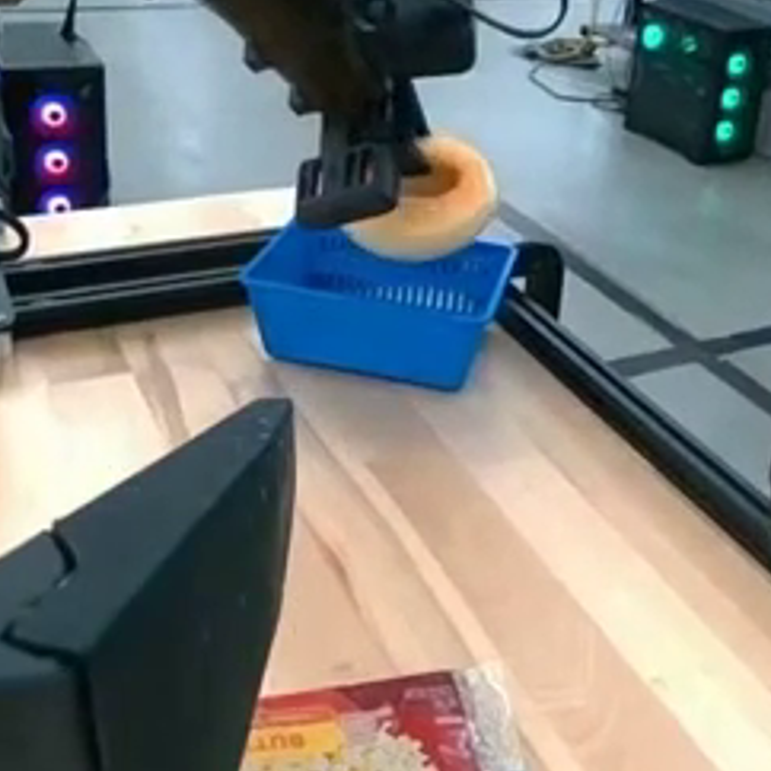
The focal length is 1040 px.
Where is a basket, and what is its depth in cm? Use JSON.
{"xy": [380, 307], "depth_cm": 61.1}
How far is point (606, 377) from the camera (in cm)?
63.6
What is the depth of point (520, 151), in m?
3.568
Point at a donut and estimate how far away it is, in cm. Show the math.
Location: (438, 199)
Endpoints: (391, 257), (480, 153)
Apparent span = sqrt((480 - 391)**2 + (257 - 153)**2) = 137 px
True span ~ 8.2 cm
Depth = focal length * true span / apparent span = 1040 * 8.2 / 137 = 62.2 cm
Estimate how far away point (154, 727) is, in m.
0.067
